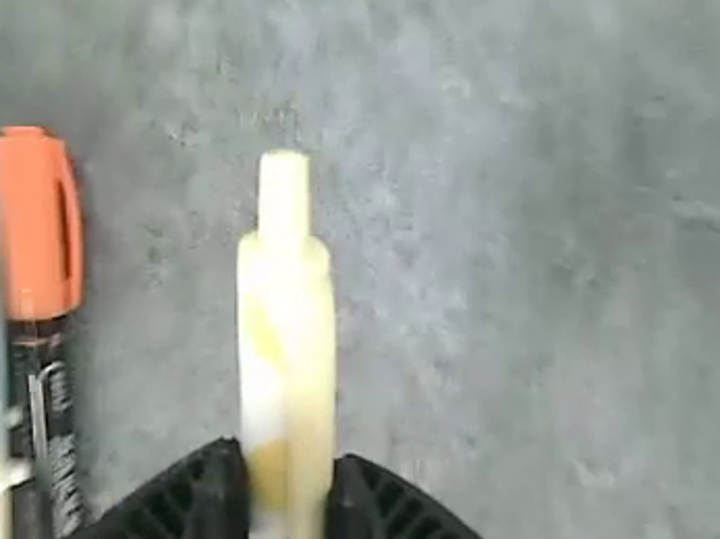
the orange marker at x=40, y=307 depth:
21 cm
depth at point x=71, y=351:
22 cm
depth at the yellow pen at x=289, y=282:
12 cm
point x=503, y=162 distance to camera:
22 cm
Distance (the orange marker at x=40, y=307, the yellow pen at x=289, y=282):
10 cm
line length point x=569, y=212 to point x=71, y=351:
12 cm
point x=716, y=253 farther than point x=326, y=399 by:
10 cm
